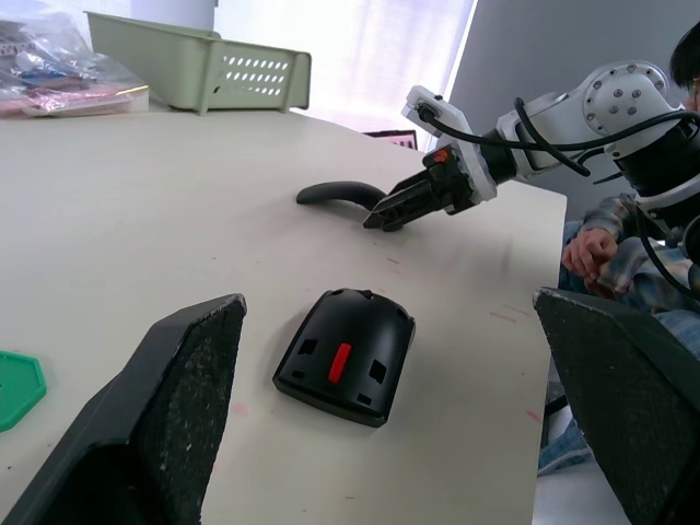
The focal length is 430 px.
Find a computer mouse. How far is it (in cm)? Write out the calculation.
Location: (341, 365)
Edges: (298, 330), (399, 372)
Size in pixels = sqrt((399 - 298)**2 + (372 - 330)**2) = 109 px
Physical size ~ 5.6 cm
Depth = focal length * physical size / size in pixels = 430 * 5.6 / 109 = 22.1 cm
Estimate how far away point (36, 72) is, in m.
0.553
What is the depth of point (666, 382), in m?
0.062
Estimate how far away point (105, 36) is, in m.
0.685
